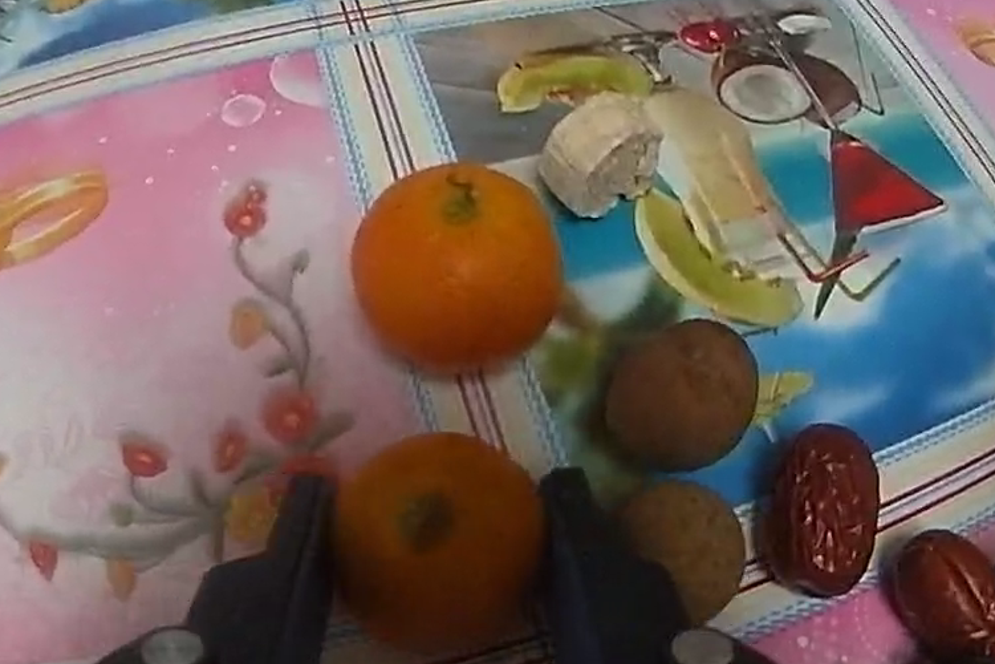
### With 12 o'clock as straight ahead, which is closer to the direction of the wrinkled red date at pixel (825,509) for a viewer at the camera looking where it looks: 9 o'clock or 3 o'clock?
3 o'clock

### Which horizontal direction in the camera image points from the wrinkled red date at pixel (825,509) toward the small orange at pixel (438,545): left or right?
left

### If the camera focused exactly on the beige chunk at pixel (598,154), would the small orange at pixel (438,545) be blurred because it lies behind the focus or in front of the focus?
in front of the focus

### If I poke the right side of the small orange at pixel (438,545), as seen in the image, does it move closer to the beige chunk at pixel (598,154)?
no

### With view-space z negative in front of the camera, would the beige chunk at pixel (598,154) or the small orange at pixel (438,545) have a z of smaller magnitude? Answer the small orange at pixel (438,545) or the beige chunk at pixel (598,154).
the small orange

